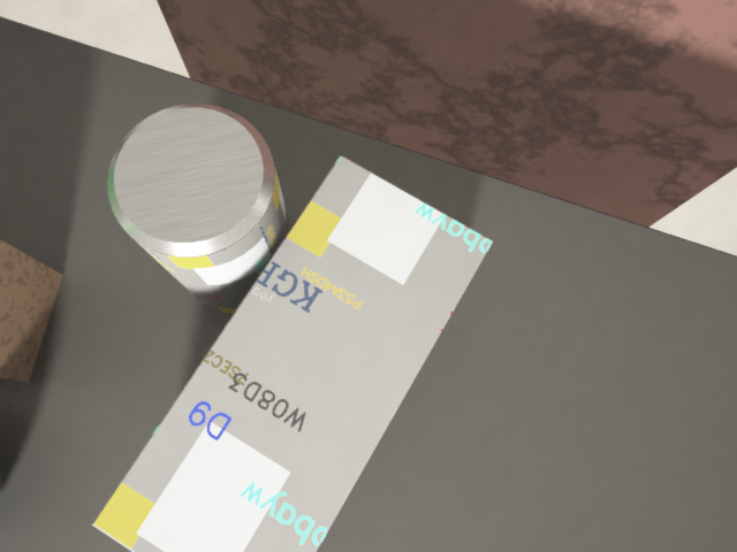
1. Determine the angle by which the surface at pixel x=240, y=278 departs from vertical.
Approx. 0 deg.
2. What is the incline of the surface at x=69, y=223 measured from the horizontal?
Approx. 0 deg.
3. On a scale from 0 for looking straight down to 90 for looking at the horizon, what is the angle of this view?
Approx. 15 deg.
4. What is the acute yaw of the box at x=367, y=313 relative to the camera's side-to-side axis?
Approx. 59 deg.
